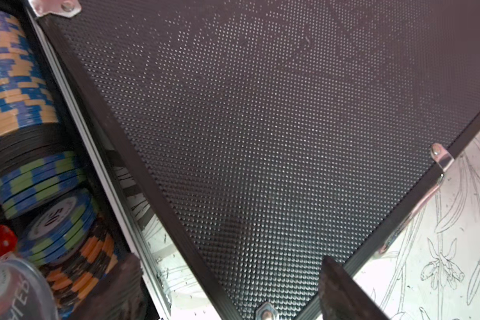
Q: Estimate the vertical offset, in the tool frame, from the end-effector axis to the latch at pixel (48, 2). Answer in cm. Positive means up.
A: 7.8
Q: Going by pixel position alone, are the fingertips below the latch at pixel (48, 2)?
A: yes
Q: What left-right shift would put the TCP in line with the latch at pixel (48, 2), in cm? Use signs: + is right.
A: -8.8
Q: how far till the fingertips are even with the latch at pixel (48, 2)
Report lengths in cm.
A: 7.5
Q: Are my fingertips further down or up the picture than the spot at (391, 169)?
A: down
